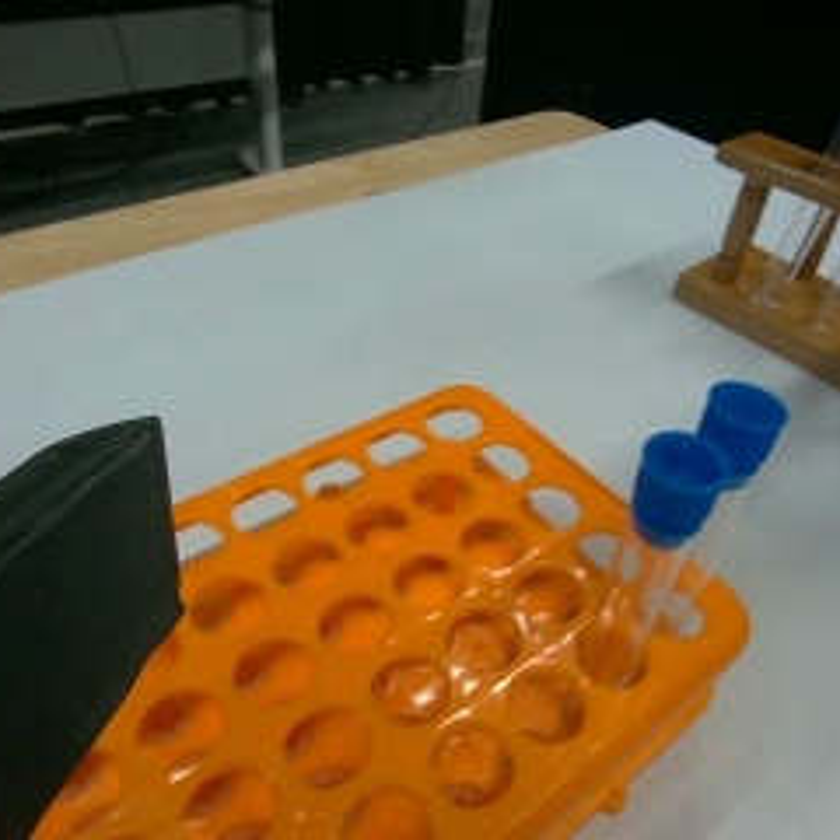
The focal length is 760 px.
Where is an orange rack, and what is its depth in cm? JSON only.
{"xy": [362, 701], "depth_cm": 17.1}
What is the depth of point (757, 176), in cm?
35.0
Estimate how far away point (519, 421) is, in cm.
24.8
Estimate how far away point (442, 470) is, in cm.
22.9
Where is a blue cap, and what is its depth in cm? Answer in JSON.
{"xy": [684, 481], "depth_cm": 14.3}
